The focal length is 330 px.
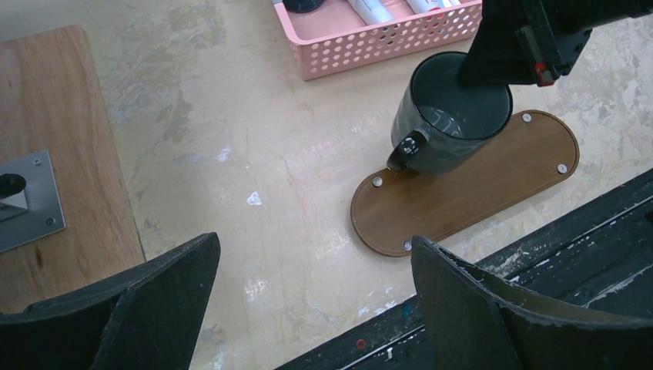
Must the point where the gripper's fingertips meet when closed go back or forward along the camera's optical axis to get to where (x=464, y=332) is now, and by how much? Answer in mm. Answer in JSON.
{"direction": "back", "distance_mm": 59}

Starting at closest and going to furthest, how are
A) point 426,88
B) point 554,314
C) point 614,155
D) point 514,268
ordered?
point 554,314 < point 426,88 < point 514,268 < point 614,155

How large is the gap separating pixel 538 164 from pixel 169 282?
0.43 metres

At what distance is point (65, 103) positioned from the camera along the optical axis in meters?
0.40

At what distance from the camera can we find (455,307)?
0.312 feet

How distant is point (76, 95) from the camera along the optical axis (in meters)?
0.41

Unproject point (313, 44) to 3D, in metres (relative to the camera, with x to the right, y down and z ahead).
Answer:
(-0.019, -0.160, 0.372)

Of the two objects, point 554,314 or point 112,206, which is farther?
point 112,206

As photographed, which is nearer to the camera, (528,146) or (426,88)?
(426,88)

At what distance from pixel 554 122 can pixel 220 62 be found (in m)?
0.45

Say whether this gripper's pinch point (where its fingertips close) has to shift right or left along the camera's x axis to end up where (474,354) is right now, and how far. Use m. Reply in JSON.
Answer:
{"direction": "right", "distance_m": 0.044}

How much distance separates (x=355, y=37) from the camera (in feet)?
1.27

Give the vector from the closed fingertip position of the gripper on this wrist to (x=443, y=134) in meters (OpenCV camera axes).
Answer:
(0.098, -0.066, 0.118)

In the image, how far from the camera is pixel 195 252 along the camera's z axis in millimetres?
121

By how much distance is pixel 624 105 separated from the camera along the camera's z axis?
18.53 inches

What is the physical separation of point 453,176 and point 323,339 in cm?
23.7

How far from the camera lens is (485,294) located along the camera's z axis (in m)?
0.08

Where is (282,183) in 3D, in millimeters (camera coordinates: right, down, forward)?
(-58, -4, 405)

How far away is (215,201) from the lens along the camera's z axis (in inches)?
15.47

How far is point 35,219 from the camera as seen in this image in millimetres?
357

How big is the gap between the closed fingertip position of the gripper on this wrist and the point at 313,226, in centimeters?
24.5

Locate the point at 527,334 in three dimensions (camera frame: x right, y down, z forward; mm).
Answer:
(37, 27, 61)

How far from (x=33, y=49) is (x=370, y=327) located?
1.773 ft

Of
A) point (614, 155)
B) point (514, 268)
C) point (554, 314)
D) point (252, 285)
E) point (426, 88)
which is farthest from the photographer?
point (614, 155)

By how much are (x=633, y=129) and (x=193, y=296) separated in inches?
23.39

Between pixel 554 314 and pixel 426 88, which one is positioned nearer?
pixel 554 314

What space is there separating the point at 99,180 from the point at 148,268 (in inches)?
13.76
